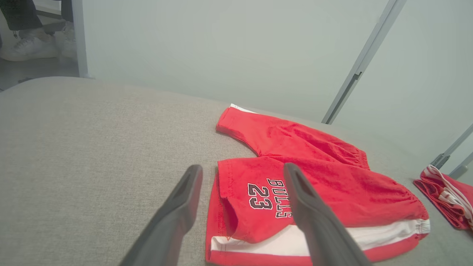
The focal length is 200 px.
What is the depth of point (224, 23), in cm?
65.1
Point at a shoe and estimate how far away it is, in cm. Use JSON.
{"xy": [32, 48], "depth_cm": 122.2}
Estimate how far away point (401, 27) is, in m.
0.73
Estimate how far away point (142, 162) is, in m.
0.25
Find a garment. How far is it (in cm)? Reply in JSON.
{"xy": [254, 237], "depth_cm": 20.2}
